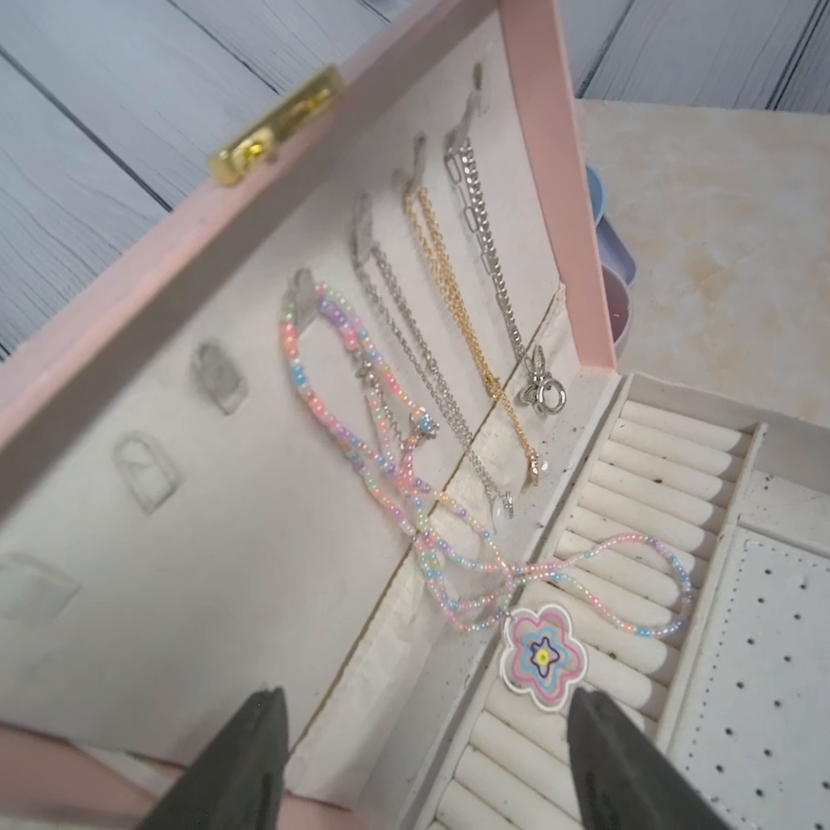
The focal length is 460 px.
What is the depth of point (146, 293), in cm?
8.0
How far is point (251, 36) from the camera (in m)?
0.46
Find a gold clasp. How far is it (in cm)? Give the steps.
Pixel: (311, 99)
Endpoints: (214, 176), (341, 79)
Size in pixels = √((341 - 214)² + (176 - 79)²) = 160 px
Actual size ≈ 3.0 cm
Depth = focal length × actual size / size in pixels = 460 × 3.0 / 160 = 8.6 cm
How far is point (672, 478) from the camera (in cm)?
24.6
